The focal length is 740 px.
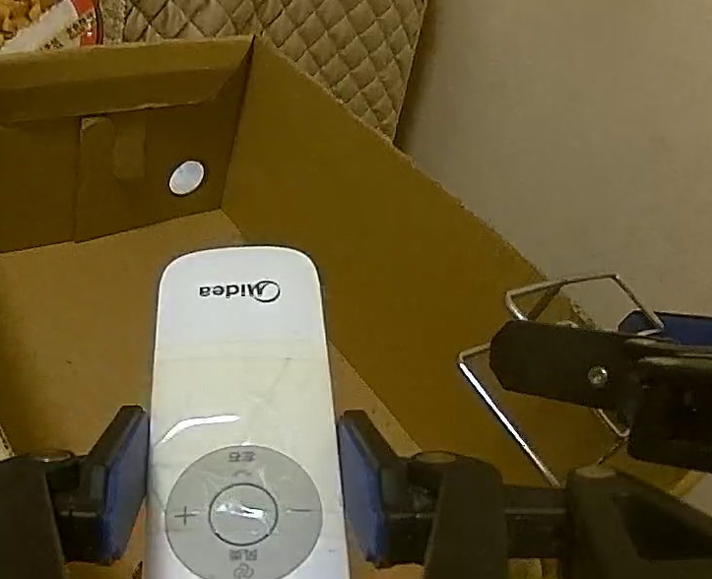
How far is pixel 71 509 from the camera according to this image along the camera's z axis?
0.098 meters

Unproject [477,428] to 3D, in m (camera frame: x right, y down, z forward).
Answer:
(0.059, 0.067, 0.347)

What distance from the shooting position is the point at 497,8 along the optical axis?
833mm

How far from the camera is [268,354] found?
6.30 inches

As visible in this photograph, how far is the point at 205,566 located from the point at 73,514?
3.7cm

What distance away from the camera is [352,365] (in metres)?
0.418

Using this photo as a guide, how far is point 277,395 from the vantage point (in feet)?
0.502

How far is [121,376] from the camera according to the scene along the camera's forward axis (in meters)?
0.365

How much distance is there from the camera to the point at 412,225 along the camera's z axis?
0.351 metres

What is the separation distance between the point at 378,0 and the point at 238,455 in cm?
72.6

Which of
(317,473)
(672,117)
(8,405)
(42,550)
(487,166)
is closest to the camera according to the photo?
(42,550)

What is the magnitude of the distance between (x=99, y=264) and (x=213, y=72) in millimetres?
132

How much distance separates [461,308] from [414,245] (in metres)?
0.040

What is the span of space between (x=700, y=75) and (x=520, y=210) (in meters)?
0.290

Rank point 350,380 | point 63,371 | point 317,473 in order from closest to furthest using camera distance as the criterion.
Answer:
1. point 317,473
2. point 63,371
3. point 350,380

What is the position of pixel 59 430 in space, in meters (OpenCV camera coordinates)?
(-0.140, 0.069, 0.328)

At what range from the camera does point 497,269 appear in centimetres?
31.5

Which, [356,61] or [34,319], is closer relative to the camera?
[34,319]

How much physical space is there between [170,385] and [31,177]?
276 millimetres

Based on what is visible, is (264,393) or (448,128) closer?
(264,393)

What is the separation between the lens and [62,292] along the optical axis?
0.392 m

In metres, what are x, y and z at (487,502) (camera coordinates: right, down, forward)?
(0.018, 0.028, 0.094)
